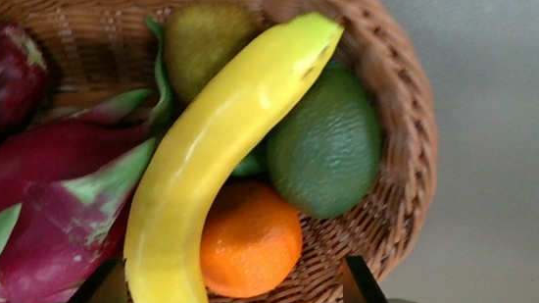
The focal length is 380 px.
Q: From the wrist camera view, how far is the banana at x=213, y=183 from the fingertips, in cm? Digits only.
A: 4.4
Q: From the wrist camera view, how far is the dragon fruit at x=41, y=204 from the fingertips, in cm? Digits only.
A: 10.7
